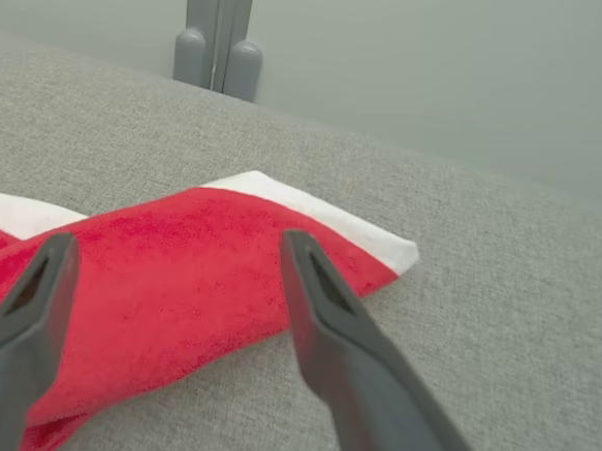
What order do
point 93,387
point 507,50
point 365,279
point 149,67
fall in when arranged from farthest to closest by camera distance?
point 149,67 → point 507,50 → point 365,279 → point 93,387

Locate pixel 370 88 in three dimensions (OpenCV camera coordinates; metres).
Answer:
(0.076, -0.158, 0.627)

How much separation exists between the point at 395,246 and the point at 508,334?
7.0 cm

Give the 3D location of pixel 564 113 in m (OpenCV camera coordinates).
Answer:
(0.264, -0.117, 0.610)

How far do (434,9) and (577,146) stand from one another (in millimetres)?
220

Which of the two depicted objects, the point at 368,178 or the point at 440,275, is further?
the point at 368,178

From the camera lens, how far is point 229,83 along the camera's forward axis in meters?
0.646

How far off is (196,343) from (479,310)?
0.139 metres

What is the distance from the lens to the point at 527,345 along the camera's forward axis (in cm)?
24.8

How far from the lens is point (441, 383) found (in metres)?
0.222

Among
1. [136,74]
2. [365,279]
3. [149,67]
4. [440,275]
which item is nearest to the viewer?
[365,279]

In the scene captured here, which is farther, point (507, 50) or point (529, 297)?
point (507, 50)

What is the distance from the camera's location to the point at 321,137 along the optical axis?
0.330 metres

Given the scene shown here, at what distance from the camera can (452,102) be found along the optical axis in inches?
24.51

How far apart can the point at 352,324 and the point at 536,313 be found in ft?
0.654

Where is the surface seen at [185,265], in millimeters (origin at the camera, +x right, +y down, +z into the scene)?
(-40, 15, 178)

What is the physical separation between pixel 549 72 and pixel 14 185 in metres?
0.537

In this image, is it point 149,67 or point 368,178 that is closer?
point 368,178

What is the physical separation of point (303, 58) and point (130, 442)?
1.711 ft

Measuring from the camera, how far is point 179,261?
0.178 meters

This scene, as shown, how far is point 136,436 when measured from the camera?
17.2 centimetres

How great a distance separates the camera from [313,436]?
19.2 cm

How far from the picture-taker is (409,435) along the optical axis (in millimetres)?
72
